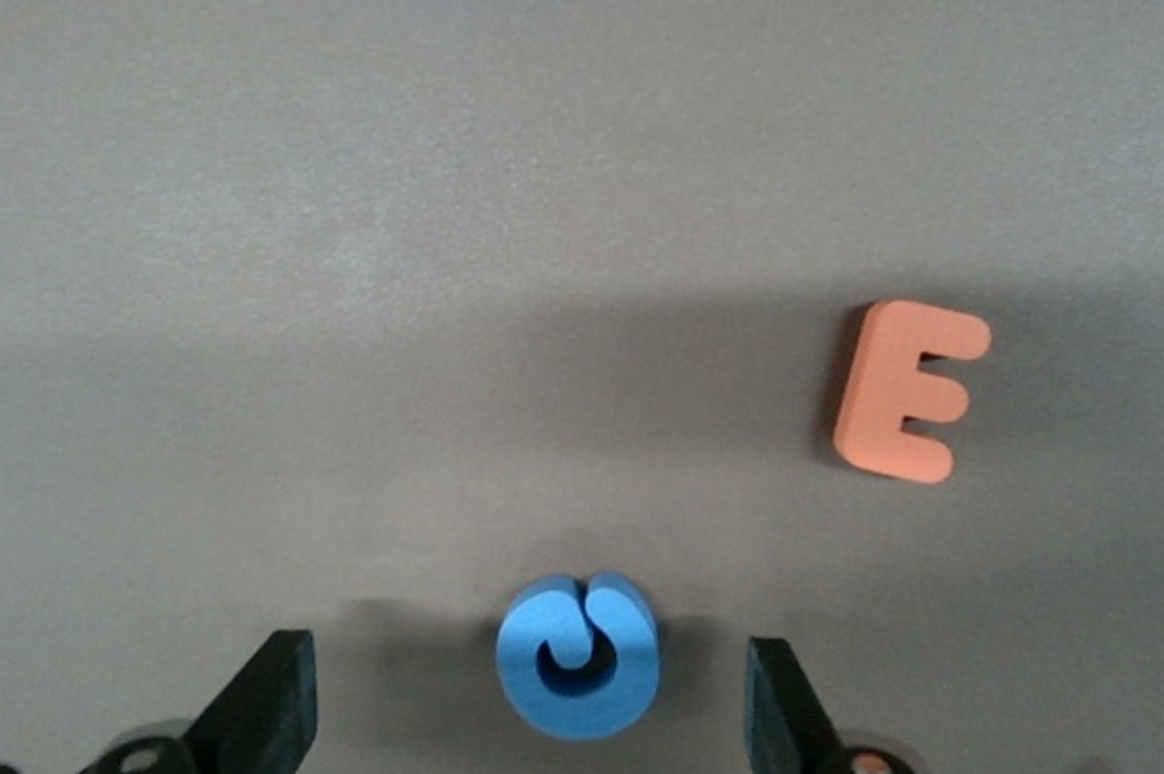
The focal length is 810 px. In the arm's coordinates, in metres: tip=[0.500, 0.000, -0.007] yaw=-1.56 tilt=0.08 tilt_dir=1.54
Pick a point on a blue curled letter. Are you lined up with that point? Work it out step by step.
Blue curled letter: pixel (579, 654)
Going straight down, the gripper lands at: (530, 682)
Gap right in the picture ~ 0.011 m
Gap up in the picture ~ 0.009 m
Picture right, in the arm's axes = (cos(yaw), sin(yaw)) = (cos(-1.56), sin(-1.56)) = (0.011, -1.000)
Picture up, in the arm's axes = (-sin(yaw), cos(yaw)) = (1.000, 0.011)
Move = gap right * picture right + gap up * picture up = 0.011 * (0.011, -1.000) + 0.009 * (1.000, 0.011) = (0.009, -0.011) m
Target = tip + move = (0.500, 0.000) + (0.009, -0.011) = (0.509, -0.011) m
Length of the move = sqrt(0.009**2 + (-0.011)**2) = 0.014 m
Lined up (within 0.02 m)? 0.014 < 0.02, so yes
